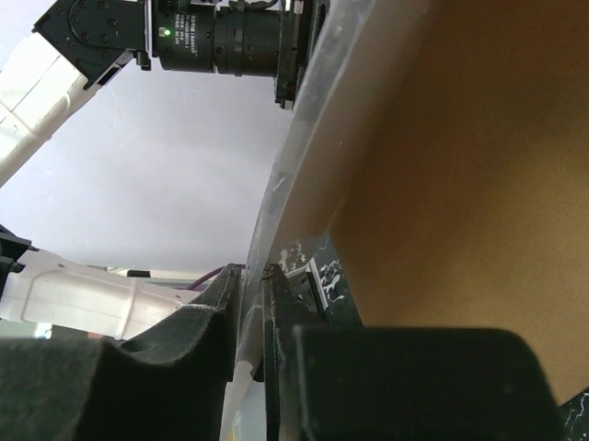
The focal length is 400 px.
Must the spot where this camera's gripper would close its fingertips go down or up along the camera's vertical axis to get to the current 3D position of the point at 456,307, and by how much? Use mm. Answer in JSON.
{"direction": "down", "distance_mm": 40}

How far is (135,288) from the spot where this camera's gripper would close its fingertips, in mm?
294

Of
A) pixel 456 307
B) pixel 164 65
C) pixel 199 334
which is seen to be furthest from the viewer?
pixel 164 65

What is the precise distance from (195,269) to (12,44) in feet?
1.600

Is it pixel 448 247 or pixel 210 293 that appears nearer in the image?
pixel 210 293

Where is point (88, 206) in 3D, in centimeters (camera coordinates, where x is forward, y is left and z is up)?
(65.4, 34.9, 2.4)

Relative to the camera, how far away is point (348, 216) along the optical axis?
17.26 inches

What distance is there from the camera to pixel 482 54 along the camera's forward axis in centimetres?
27.4

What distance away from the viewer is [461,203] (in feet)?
0.918

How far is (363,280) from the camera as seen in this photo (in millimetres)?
394

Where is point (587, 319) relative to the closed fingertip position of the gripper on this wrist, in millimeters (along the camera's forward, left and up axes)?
(47, -155, -28)

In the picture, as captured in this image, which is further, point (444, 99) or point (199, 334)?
point (444, 99)

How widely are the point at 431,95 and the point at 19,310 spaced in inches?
15.86

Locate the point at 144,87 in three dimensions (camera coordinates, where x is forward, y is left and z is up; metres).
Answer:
(0.537, 0.207, 0.183)

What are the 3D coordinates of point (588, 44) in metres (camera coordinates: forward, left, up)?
(0.208, -0.147, 0.088)

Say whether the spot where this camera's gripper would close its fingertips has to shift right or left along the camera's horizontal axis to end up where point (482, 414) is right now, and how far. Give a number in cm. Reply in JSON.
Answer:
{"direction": "right", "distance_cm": 3.1}

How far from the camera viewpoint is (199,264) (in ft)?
2.624

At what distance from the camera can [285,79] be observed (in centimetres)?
34.6

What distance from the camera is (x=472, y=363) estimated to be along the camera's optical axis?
33 mm

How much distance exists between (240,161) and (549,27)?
0.477 metres

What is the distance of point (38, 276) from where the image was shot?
0.353 m

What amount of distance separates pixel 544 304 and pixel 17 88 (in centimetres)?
39.6

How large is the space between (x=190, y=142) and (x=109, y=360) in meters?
0.601

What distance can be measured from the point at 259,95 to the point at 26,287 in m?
0.384

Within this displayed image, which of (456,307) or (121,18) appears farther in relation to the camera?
(121,18)

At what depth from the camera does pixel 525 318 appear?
0.224 m

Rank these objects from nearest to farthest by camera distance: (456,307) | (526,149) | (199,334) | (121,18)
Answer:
(199,334) < (526,149) < (456,307) < (121,18)
